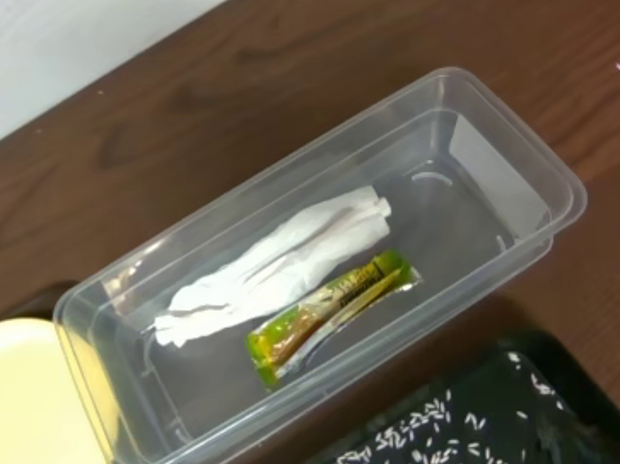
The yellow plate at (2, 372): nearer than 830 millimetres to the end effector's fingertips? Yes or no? yes
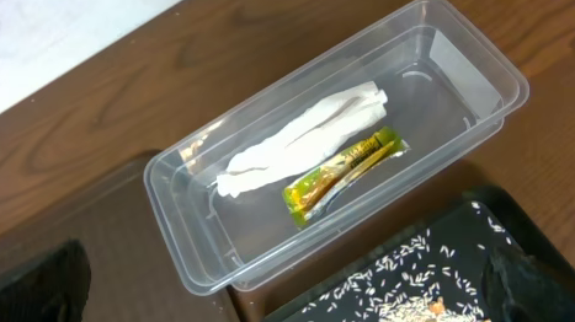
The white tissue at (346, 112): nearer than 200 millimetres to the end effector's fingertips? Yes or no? no
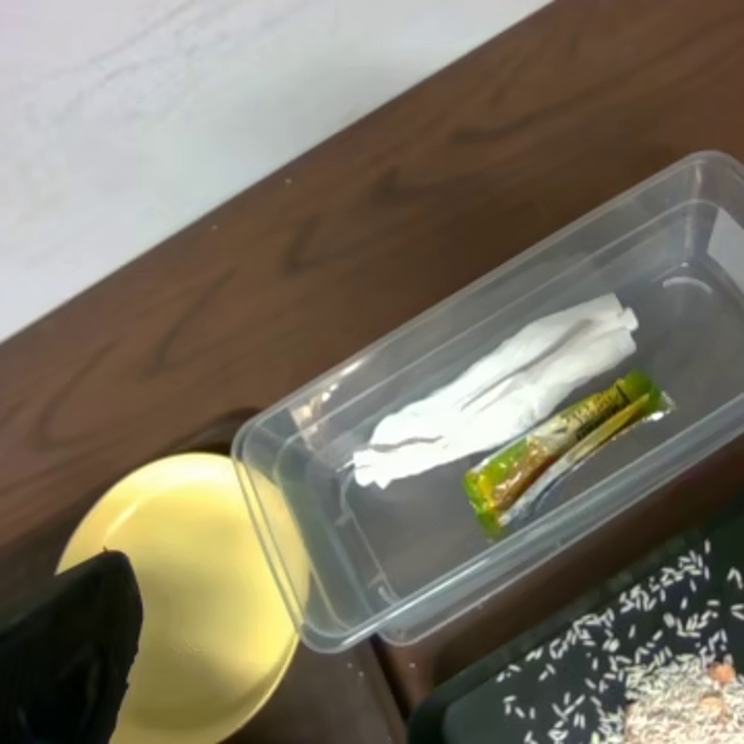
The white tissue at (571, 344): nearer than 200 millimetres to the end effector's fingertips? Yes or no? no
